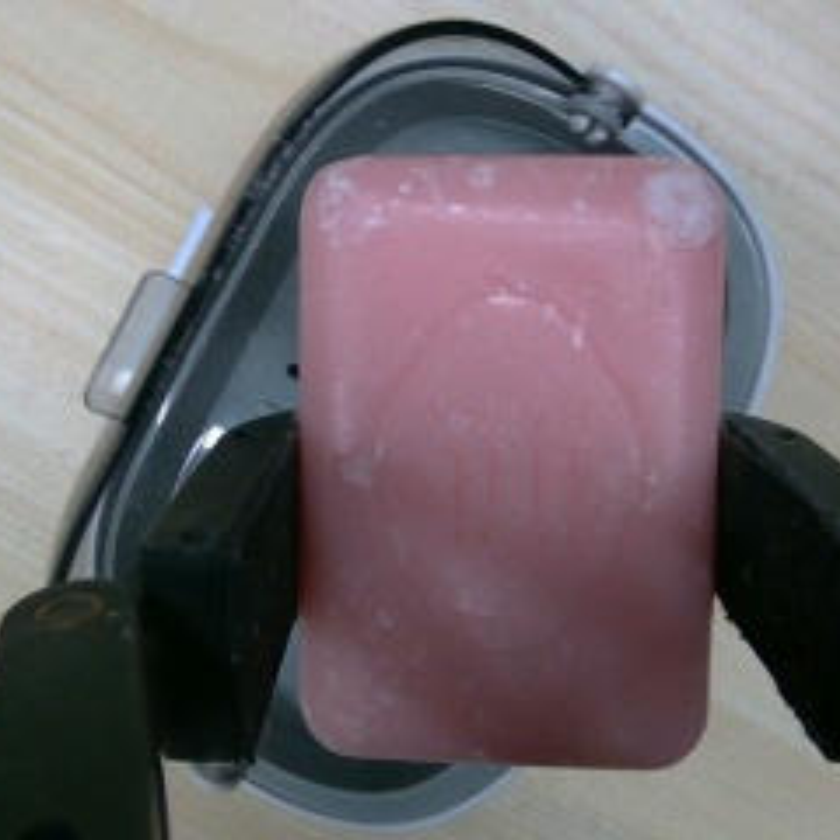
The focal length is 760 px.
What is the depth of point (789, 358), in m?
0.170
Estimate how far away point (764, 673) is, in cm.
18.3
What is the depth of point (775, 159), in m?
0.162
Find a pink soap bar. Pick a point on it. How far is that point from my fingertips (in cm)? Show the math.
Where the fingertips would meet: pixel (500, 463), depth ≈ 11.2 cm
Pink soap bar: pixel (516, 274), depth ≈ 8.0 cm
Ahead = object depth - fingertip depth = 8.0 - 11.2 = -3.2 cm
Right of the fingertips ≈ -0.1 cm
Down from the fingertips ≈ -2.2 cm
Straight-line distance = √(ahead² + right² + down²) = √((-3.2)² + (-0.1)² + (-2.2)²) = 3.9 cm
